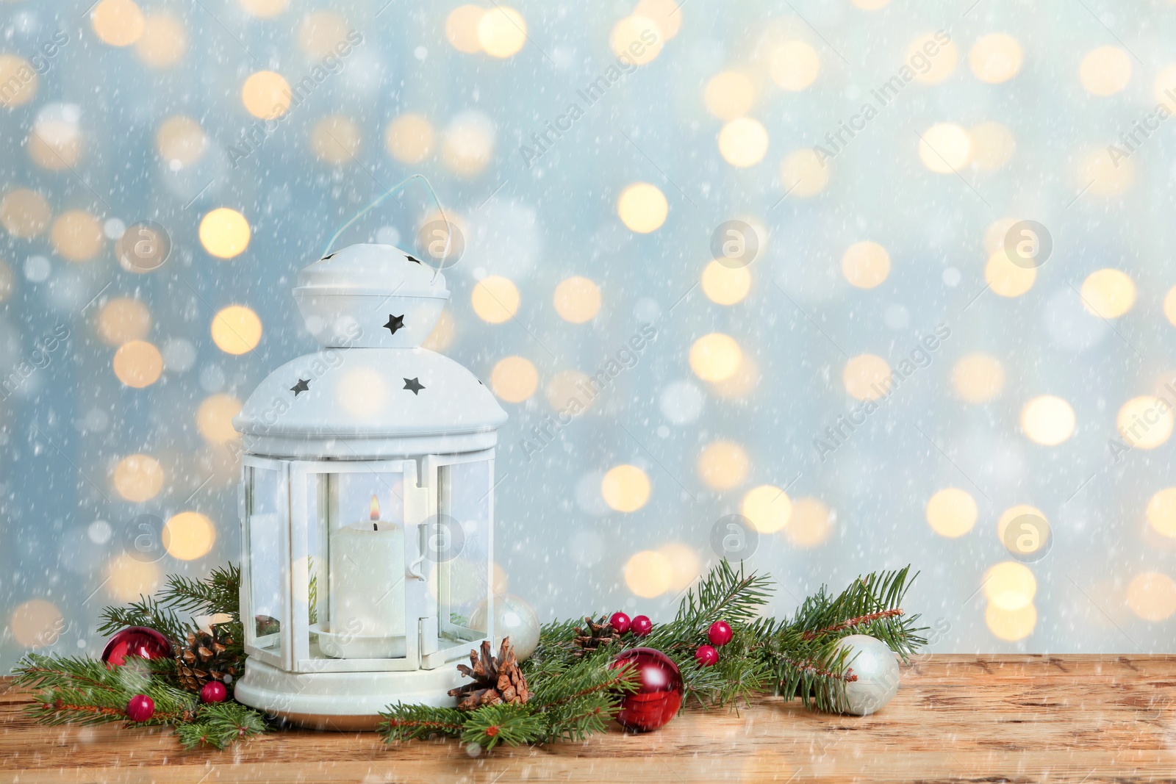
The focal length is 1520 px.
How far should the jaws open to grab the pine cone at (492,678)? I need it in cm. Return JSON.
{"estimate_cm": 3.8}

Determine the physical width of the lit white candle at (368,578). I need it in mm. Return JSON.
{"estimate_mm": 39}

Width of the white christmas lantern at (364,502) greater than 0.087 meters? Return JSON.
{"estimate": true}

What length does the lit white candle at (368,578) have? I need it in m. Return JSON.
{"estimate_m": 0.075}

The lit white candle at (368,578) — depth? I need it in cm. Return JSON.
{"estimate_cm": 81.0}

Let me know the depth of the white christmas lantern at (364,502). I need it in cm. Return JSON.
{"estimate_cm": 84.9}

